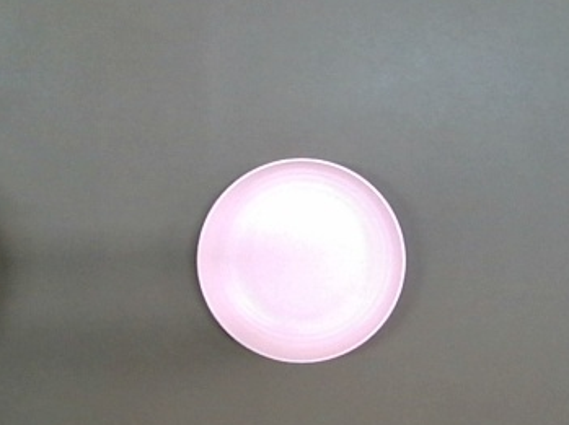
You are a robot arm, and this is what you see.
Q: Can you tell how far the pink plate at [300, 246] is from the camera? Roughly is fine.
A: Depth: 62 centimetres.
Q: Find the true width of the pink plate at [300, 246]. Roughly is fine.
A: The pink plate at [300, 246]: about 20 centimetres.
